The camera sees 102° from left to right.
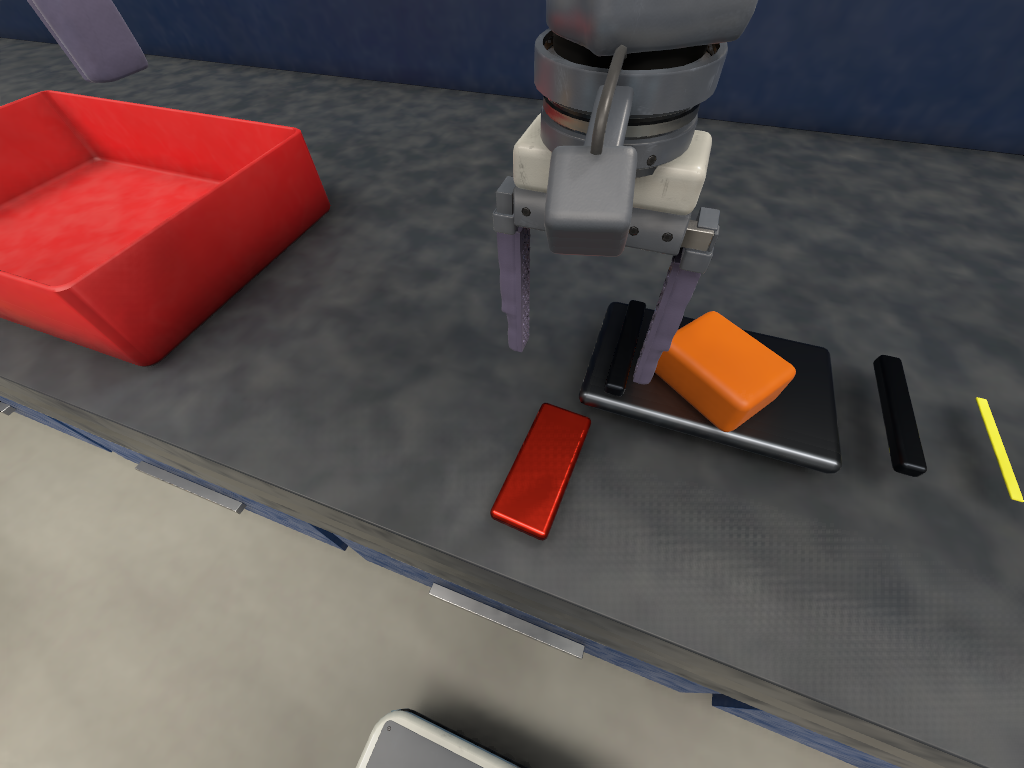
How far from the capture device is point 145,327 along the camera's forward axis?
1.393 feet

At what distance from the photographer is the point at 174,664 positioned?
100.8cm

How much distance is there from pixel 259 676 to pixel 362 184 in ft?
3.730

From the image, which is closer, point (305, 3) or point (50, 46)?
point (305, 3)

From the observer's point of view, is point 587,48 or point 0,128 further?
point 0,128

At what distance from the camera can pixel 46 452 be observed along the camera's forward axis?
1.370m

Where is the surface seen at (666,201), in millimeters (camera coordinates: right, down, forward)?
(65, -76, 172)

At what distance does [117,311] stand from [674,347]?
0.523 meters

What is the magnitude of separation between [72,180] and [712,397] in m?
1.027

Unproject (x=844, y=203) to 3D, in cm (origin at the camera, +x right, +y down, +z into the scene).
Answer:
(48.5, -26.4, 60.0)

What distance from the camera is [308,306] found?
1.633 feet

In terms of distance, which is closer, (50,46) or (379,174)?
(379,174)

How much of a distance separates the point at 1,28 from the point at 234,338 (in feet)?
5.621

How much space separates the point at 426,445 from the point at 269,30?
1.134 metres

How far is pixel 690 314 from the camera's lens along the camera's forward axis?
0.474 meters

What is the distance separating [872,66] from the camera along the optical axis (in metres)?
0.651

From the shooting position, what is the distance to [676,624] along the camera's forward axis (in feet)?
0.956

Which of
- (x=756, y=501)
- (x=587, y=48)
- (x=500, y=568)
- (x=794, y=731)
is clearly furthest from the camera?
(x=794, y=731)

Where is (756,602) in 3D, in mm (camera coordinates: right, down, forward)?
(177, 159, 298)

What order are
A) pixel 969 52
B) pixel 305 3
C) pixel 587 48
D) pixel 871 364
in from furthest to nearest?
pixel 305 3 → pixel 969 52 → pixel 871 364 → pixel 587 48

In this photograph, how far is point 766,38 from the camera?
26.33 inches

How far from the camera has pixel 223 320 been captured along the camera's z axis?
0.487m

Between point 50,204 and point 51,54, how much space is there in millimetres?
955
